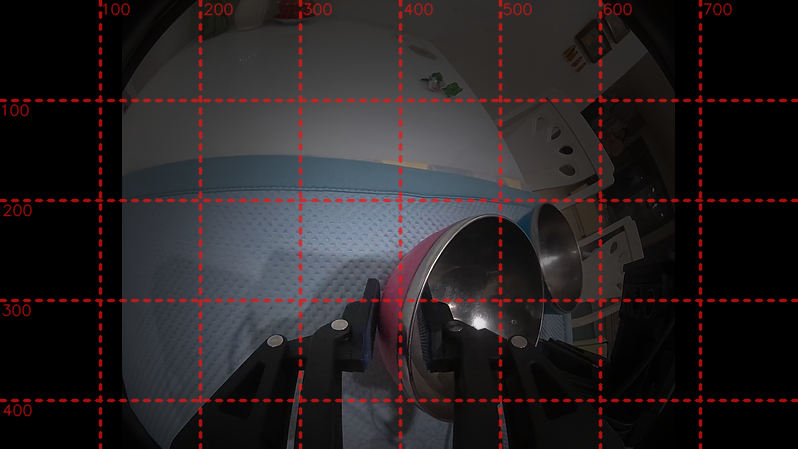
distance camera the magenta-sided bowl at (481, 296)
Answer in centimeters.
15.3 cm.
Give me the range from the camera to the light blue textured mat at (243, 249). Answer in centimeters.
12.1 cm.
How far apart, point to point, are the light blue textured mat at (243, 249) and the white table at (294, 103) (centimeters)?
17.6 cm.
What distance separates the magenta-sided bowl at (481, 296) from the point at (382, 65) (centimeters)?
39.0 cm.
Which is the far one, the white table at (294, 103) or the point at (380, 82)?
The point at (380, 82).
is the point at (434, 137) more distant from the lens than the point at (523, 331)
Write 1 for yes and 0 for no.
1
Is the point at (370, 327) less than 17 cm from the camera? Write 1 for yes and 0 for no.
1
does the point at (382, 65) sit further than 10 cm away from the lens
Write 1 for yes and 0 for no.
1
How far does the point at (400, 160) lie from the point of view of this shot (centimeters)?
21.6 cm.
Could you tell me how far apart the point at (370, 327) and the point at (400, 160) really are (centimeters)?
17.7 cm.
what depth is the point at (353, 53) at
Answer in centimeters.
28.8 cm.
